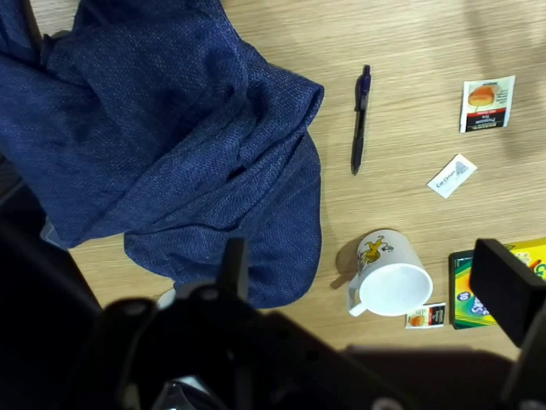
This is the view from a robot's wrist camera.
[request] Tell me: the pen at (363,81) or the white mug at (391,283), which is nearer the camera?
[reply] The pen.
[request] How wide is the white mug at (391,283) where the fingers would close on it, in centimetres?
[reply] Around 9.0 cm.
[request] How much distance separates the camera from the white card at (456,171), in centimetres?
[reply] Around 55.5 cm.
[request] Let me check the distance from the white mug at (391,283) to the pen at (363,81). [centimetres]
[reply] Around 27.0 cm.
